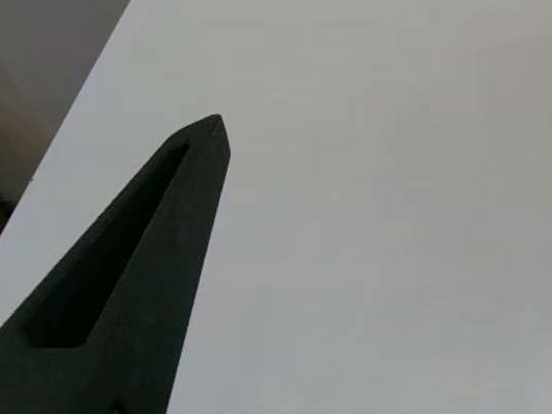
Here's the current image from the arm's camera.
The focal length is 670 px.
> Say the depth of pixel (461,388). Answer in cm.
27.6 cm.
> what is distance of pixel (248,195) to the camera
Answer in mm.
The depth is 374 mm.
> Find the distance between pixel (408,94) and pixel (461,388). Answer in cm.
Best guess: 18.8 cm.
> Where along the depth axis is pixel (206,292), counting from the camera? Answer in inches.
13.4 in from the camera.
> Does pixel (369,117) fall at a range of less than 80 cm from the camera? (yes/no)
Yes.
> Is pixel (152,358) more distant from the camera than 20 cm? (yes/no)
No.
